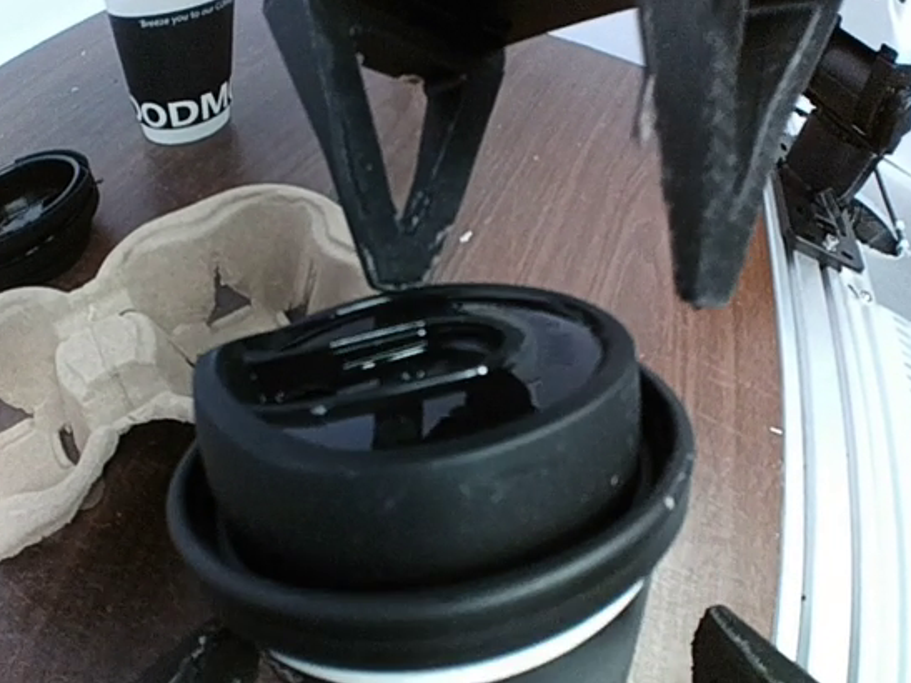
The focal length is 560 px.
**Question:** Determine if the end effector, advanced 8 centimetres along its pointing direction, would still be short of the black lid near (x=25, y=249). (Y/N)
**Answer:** Y

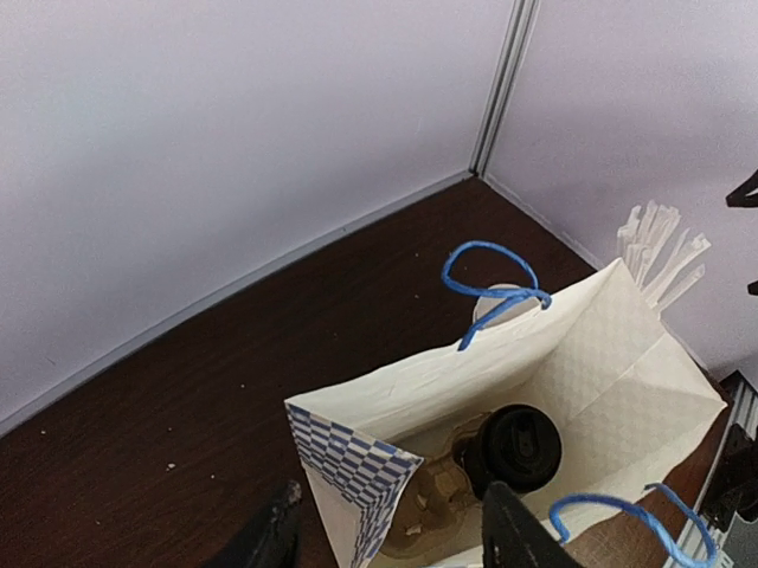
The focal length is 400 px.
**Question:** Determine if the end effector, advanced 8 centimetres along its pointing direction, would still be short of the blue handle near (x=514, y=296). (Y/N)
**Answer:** Y

